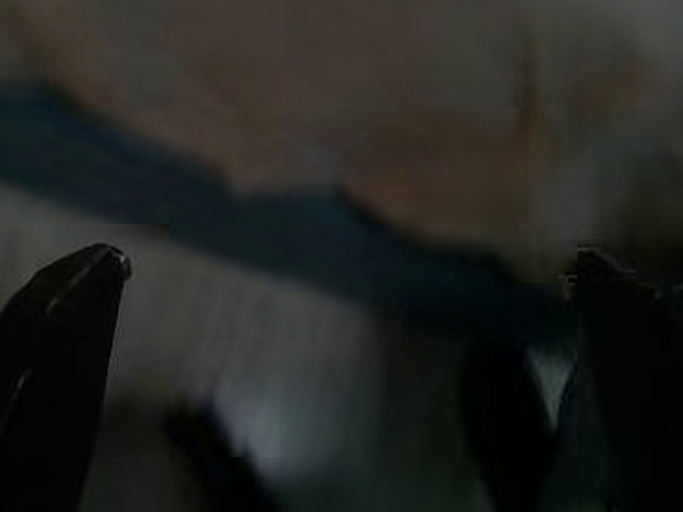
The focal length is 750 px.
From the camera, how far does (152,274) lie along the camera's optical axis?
1.888 ft

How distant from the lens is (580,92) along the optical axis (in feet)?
0.798

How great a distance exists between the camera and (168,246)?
1.888 feet

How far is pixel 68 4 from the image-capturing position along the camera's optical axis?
0.268m

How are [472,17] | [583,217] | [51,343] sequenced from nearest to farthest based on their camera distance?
[51,343], [472,17], [583,217]

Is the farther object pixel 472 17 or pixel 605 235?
pixel 605 235

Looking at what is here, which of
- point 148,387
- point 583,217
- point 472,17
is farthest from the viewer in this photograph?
point 148,387

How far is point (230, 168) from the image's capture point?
370 mm

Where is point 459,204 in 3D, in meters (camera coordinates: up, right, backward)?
(0.024, 0.053, -0.342)

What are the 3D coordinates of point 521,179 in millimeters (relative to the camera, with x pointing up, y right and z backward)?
(31, 72, -303)

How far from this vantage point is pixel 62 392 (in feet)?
0.273

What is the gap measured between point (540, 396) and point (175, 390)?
0.276 meters

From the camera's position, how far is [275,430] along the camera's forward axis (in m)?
0.576

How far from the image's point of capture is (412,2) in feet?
0.742

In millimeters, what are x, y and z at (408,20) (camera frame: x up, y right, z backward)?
(75, 21, -234)

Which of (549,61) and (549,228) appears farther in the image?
(549,228)

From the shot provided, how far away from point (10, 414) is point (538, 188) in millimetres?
262

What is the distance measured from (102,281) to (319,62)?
181mm

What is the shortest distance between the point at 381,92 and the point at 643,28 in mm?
92

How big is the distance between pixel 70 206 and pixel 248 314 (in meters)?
0.161

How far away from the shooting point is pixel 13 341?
0.079 m

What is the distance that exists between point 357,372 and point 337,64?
0.382 meters

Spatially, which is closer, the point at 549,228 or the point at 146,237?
the point at 549,228
